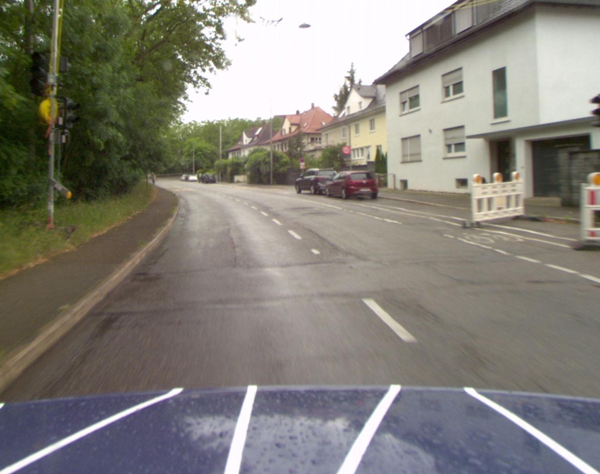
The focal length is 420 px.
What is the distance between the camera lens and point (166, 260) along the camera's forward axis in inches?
324

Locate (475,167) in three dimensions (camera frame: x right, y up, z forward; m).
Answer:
(8.20, 3.42, 20.91)

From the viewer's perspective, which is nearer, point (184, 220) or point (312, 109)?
point (184, 220)

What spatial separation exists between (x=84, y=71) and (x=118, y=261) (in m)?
5.40

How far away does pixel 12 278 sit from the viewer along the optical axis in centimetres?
599

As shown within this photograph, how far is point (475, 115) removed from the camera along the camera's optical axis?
2055 centimetres

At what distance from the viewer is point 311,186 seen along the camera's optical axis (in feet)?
88.9

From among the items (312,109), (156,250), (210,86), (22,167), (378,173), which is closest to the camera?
(156,250)

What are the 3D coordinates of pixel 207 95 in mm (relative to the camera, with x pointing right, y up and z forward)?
(-5172, 7787, 22208)

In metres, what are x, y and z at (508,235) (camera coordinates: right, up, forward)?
(4.58, 0.09, 10.16)

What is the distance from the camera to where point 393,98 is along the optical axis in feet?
90.8

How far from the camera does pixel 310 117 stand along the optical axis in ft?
220

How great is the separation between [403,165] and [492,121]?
8.10 m

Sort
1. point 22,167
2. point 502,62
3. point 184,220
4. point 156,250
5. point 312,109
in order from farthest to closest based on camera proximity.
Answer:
point 312,109 > point 502,62 > point 184,220 > point 22,167 > point 156,250

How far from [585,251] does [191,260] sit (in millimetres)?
6942

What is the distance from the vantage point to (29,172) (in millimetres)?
11243

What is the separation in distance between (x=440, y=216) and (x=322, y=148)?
40056 mm

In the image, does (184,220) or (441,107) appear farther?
(441,107)

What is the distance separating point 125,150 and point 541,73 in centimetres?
1669

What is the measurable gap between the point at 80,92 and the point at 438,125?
18.6m

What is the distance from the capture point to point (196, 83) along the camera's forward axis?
22194mm

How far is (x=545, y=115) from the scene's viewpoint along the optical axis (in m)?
17.2
